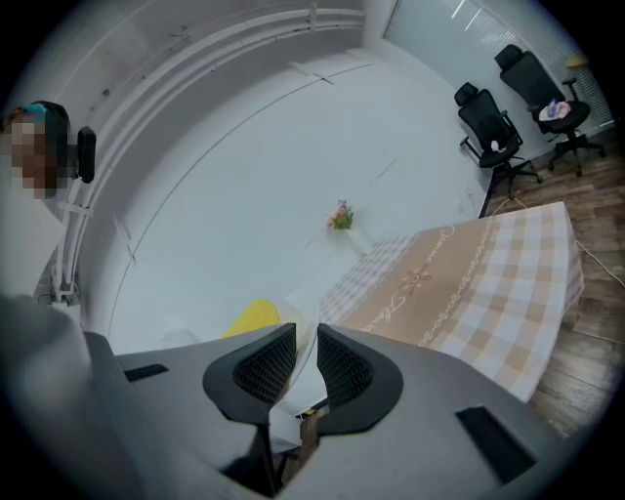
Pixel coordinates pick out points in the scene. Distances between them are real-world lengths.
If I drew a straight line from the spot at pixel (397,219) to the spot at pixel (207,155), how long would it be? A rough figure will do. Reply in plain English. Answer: The actual distance between the spot at pixel (397,219) and the spot at pixel (207,155) is close to 1.53 m.
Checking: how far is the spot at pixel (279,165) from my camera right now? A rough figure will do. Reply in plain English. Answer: The distance between the camera and the spot at pixel (279,165) comes out to 0.93 m.
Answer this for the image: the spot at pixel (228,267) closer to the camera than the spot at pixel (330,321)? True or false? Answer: False.
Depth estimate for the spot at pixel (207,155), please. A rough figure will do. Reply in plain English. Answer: The spot at pixel (207,155) is at a depth of 0.92 m.
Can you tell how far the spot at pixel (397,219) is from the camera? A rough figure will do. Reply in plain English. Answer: From the viewpoint of this photo, the spot at pixel (397,219) is 0.95 m away.
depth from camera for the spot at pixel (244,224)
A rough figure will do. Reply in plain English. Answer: The z-distance from the camera to the spot at pixel (244,224) is 0.92 m.
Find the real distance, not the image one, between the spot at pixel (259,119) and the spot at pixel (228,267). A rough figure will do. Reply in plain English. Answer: In the real scene, the spot at pixel (259,119) and the spot at pixel (228,267) are separated by 1.18 m, point to point.
